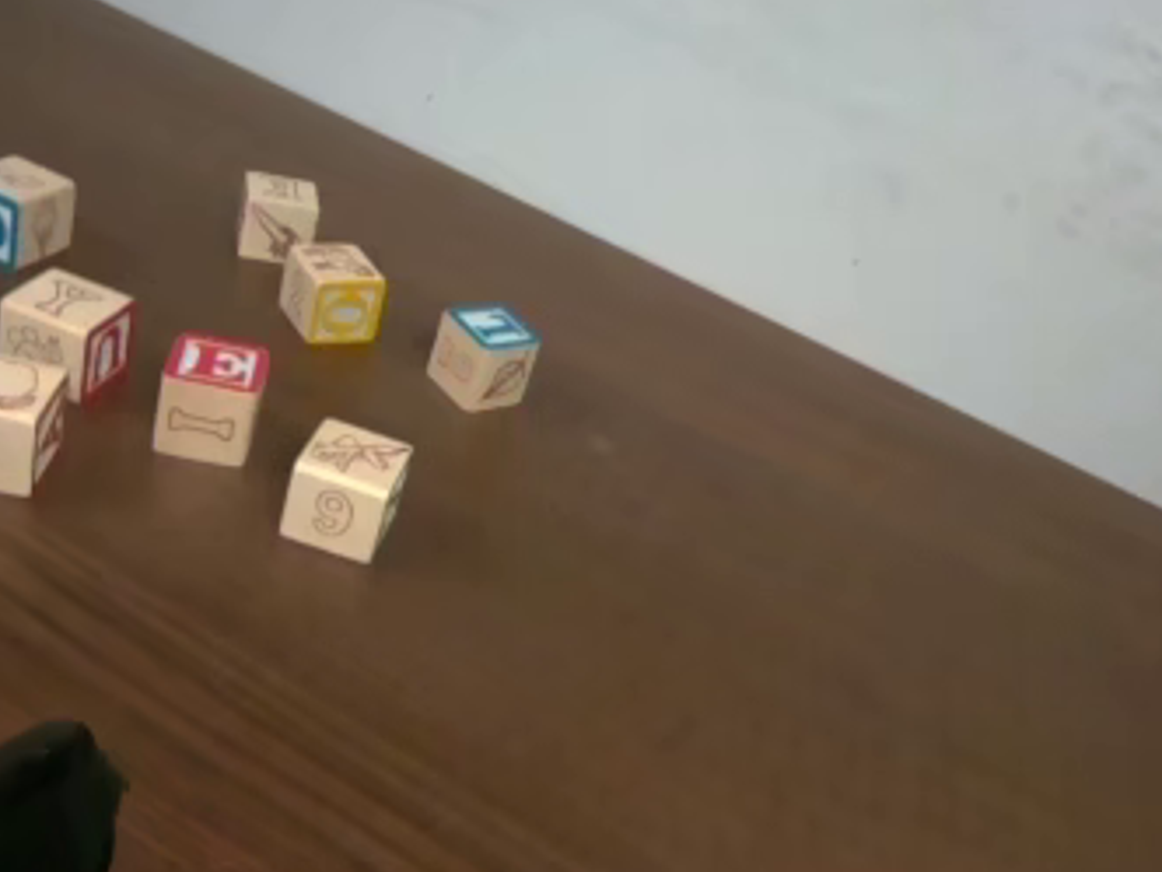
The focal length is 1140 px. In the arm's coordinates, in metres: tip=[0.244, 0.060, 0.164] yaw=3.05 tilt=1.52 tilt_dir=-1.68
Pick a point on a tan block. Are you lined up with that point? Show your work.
Tan block: at (348, 481)
Going straight down, the gripper lands: below the image
Gap right in the image ≈ -0.050 m
Gap up in the image ≈ 0.225 m
Image right, in the arm's axes = (cos(yaw), sin(yaw)) = (cos(3.05), sin(3.05)) = (-0.996, 0.091)
Image up, in the arm's axes = (-sin(yaw), cos(yaw)) = (-0.091, -0.996)
Move = gap right × image right + gap up × image up = -0.050 × (-0.996, 0.091) + 0.225 × (-0.091, -0.996) = (0.029, -0.229) m
Goal = tip + move = (0.244, 0.060) + (0.029, -0.229) = (0.273, -0.169) m
Length of the move = √(0.029² + (-0.229)²) = 0.231 m
Lined up (within 0.02 m)? 0.231 ≥ 0.02, so no
